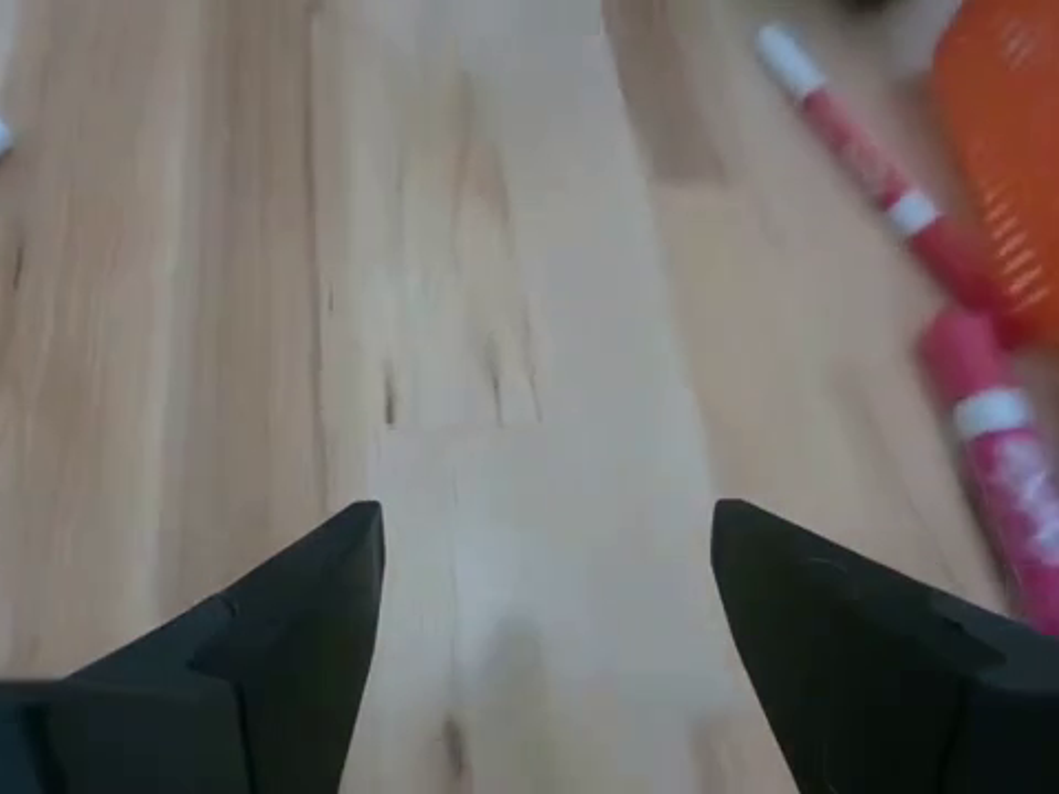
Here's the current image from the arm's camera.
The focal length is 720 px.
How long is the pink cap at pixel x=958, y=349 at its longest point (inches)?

1.1 inches

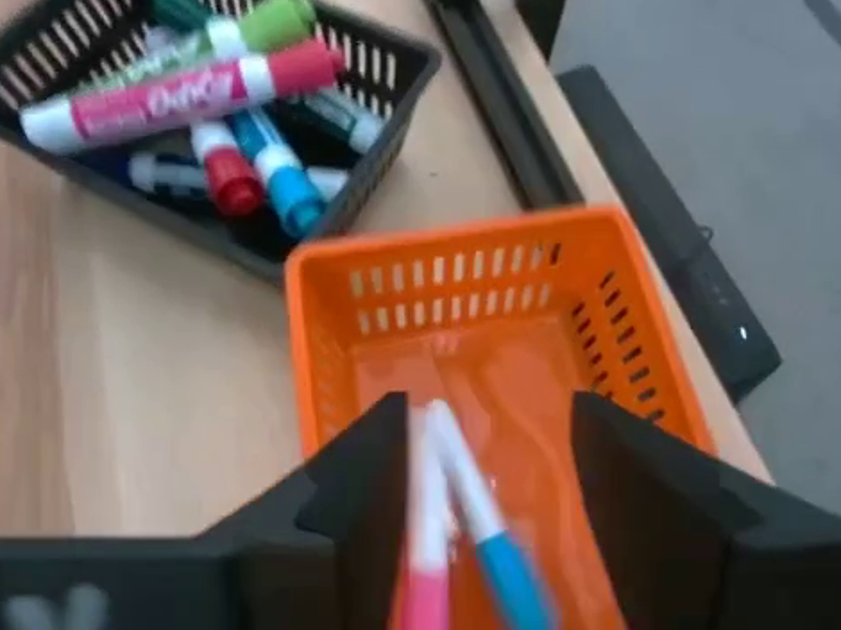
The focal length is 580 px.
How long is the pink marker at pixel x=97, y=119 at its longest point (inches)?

4.6 inches

